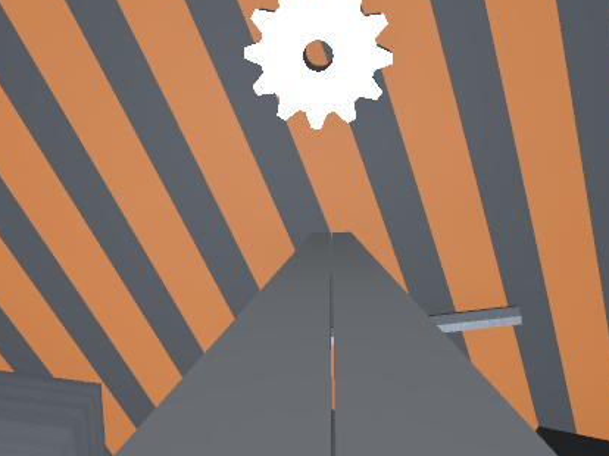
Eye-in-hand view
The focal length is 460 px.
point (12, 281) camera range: 5.5 inches
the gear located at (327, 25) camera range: 3.7 inches
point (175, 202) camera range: 4.9 inches
